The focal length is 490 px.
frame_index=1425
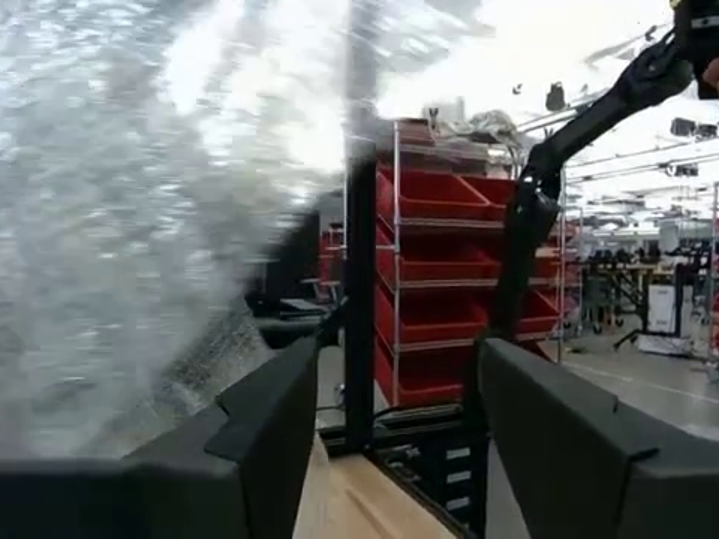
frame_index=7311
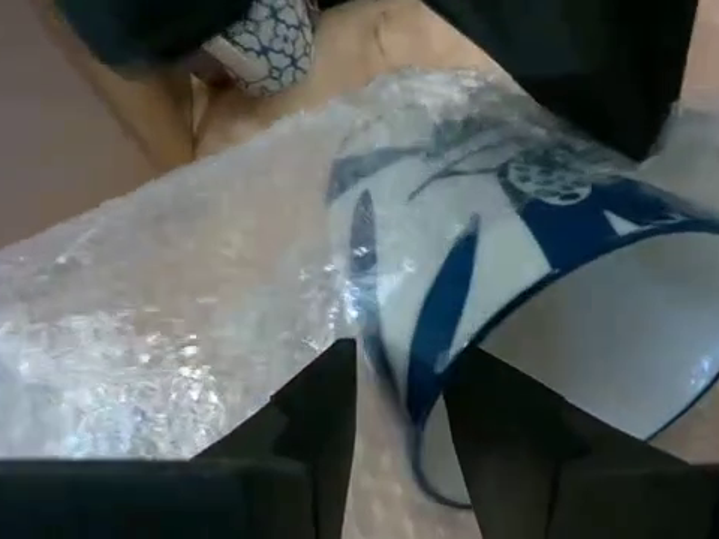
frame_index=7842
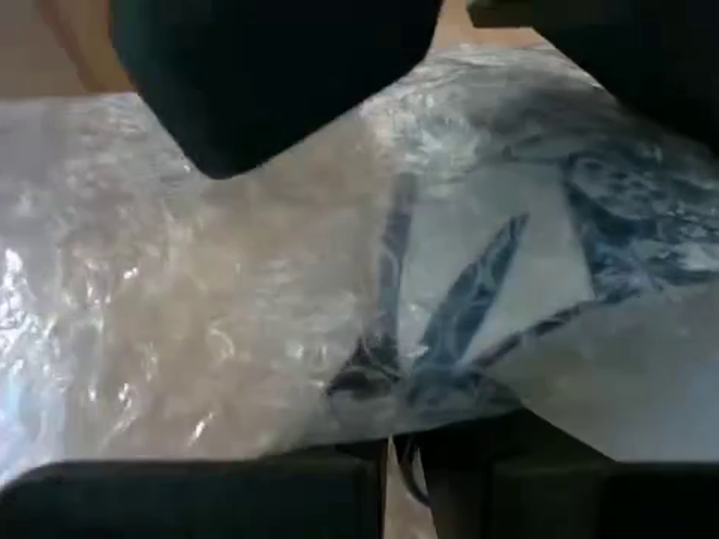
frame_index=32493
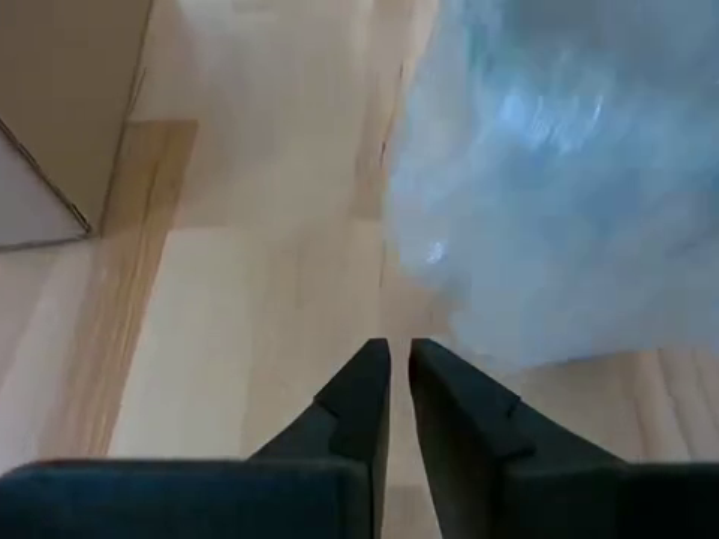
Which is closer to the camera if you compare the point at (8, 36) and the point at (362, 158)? the point at (8, 36)
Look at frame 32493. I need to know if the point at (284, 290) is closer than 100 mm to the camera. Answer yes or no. no
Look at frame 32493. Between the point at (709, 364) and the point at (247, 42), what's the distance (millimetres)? about 275 mm
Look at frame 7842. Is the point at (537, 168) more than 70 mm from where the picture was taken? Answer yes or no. yes
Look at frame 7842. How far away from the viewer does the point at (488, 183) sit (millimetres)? about 102 mm
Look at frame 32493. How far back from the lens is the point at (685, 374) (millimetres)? about 167 mm
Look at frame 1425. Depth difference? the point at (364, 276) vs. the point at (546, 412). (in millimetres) about 669 mm
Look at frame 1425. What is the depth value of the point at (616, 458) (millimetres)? about 60 mm
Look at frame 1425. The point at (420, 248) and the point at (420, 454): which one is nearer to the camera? the point at (420, 454)
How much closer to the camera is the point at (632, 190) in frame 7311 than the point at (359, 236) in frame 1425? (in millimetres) 640 mm
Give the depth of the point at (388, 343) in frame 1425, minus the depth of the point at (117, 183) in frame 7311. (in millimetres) 2597 mm
